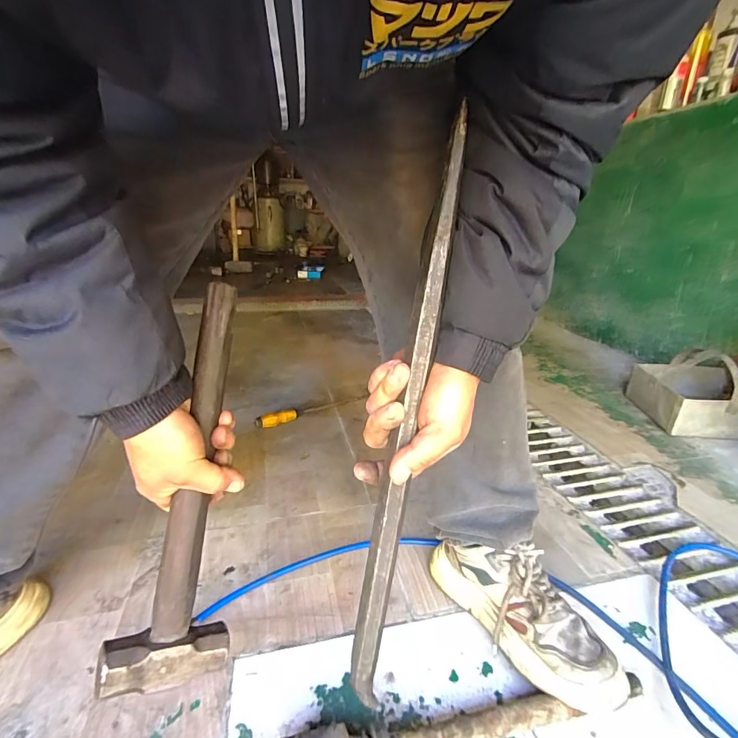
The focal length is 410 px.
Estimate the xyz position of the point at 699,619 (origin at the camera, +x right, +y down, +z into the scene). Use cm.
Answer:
(49.5, 37.5, 62.0)

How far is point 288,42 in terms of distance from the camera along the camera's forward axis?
19.9cm

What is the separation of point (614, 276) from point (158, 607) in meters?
2.132

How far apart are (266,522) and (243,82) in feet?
2.445

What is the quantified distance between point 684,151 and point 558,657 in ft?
6.106

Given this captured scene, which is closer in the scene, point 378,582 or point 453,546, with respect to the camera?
point 378,582

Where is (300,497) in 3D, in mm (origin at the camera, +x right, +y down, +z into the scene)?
(-148, 280, 902)

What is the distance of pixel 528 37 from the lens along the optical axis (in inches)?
9.65

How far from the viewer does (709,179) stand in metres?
1.478

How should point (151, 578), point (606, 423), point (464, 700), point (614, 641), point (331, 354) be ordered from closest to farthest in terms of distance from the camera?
point (464, 700), point (614, 641), point (151, 578), point (606, 423), point (331, 354)

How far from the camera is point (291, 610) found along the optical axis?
61.7 cm

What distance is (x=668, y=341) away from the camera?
1.628 meters

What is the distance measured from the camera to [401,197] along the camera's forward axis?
16.56 inches

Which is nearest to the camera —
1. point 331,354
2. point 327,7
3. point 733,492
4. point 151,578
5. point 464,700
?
point 327,7

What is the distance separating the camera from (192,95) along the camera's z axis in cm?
21.7

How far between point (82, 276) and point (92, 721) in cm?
52.0

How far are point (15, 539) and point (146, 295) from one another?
389 mm

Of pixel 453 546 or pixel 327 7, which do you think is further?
pixel 453 546

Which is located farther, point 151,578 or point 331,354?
point 331,354

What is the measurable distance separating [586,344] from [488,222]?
193.6 centimetres

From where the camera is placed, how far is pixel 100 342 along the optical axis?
0.300m

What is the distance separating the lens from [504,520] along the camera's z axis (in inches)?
21.86

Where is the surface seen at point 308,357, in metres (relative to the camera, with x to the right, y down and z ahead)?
(-0.311, -0.060, 2.122)
